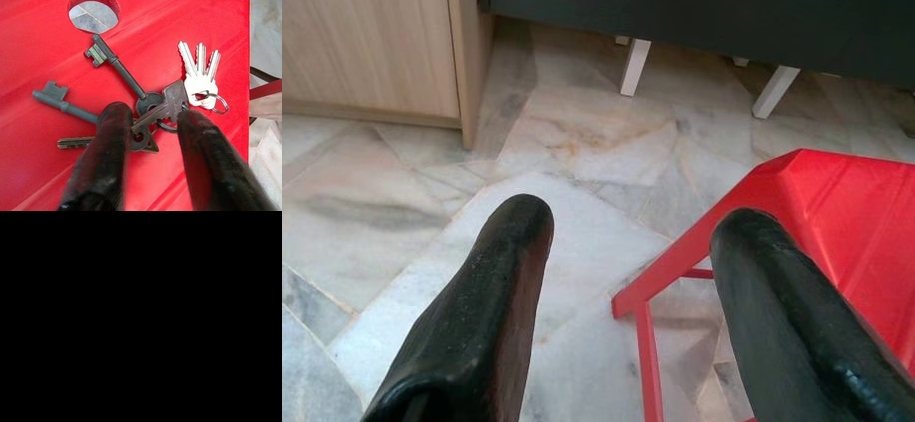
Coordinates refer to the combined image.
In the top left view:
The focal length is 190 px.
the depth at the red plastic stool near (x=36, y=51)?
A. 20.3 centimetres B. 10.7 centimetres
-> B
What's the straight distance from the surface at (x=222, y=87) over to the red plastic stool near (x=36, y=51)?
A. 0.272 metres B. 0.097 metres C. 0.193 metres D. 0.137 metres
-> D
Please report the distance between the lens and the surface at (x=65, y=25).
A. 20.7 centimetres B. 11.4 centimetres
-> B
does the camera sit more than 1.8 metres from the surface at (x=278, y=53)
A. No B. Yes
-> A
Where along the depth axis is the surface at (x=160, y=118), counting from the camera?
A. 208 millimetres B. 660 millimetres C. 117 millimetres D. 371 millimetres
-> C
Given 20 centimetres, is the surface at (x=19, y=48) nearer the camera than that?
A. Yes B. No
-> A
